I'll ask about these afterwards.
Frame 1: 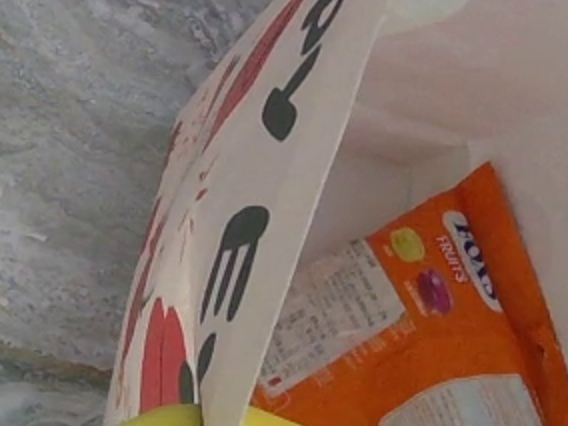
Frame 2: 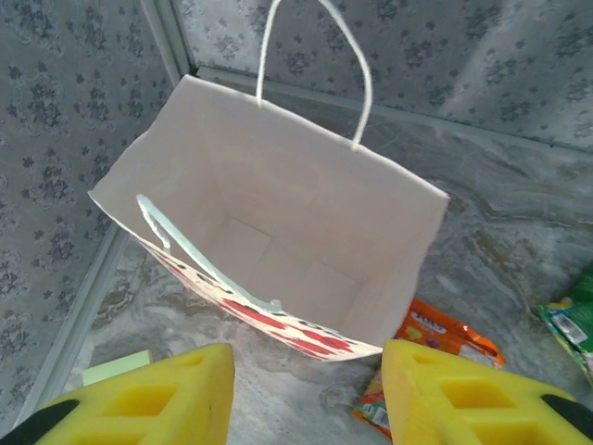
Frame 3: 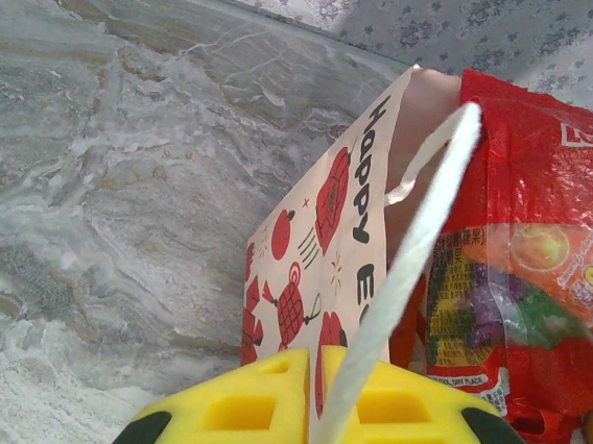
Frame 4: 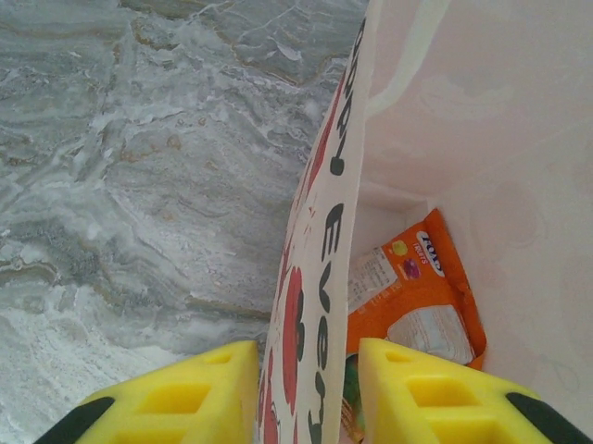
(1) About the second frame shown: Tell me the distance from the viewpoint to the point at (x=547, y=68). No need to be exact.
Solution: 48 centimeters
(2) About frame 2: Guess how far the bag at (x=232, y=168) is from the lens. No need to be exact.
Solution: 36 centimeters
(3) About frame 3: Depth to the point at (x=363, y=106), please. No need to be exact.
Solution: 50 centimeters
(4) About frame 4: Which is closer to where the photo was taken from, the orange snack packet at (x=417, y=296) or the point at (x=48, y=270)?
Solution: The orange snack packet at (x=417, y=296)
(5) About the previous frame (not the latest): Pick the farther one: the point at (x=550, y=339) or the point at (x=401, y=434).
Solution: The point at (x=550, y=339)
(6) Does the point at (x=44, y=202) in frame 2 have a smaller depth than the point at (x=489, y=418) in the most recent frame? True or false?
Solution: False
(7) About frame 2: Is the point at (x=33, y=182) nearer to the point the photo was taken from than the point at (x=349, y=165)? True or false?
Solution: False
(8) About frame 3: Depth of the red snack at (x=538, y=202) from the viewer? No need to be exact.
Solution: 13 centimeters
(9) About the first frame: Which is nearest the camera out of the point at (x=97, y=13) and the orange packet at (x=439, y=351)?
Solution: The orange packet at (x=439, y=351)
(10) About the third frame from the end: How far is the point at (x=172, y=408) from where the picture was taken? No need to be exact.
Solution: 6 centimeters
